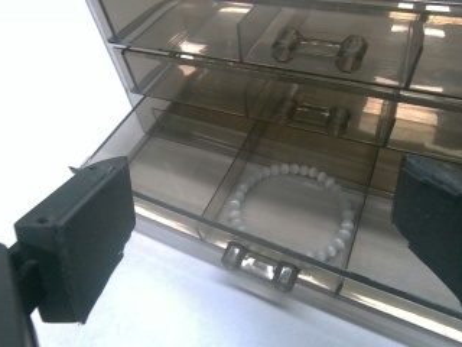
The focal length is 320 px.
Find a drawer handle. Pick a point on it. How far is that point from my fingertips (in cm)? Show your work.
Where the fingertips would meet: pixel (265, 191), depth ≈ 11.2 cm
Drawer handle: pixel (348, 51), depth ≈ 11.7 cm
Forward = object depth - fingertip depth = 11.7 - 11.2 = 0.5 cm
Right of the fingertips ≈ 3.2 cm
Down from the fingertips ≈ -5.2 cm
Total distance = sqrt(forward^2 + right^2 + down^2) = sqrt(0.5^2 + 3.2^2 + (-5.2)^2) = 6.1 cm
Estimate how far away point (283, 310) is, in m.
0.145
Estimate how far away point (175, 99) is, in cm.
18.3
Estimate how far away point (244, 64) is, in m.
0.145
